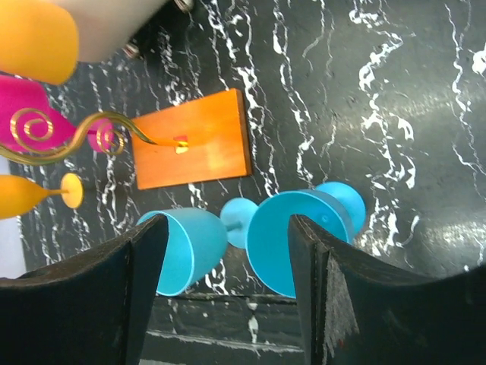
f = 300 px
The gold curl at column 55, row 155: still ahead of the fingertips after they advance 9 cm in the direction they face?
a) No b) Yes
b

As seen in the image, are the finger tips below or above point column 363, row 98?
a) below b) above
a

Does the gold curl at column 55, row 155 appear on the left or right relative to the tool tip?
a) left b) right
a

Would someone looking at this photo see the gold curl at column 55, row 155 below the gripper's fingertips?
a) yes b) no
b

